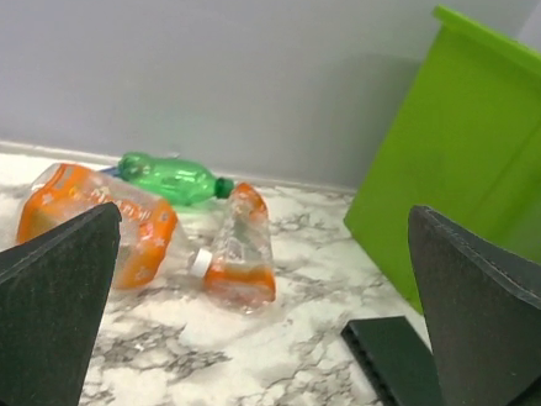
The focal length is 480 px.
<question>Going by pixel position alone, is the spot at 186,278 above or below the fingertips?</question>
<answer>Below</answer>
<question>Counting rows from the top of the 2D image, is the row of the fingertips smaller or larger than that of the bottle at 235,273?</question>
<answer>Smaller</answer>
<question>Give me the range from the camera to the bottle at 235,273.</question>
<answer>Approx. 55 cm</answer>
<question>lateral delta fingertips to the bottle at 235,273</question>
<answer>5 cm to the left</answer>
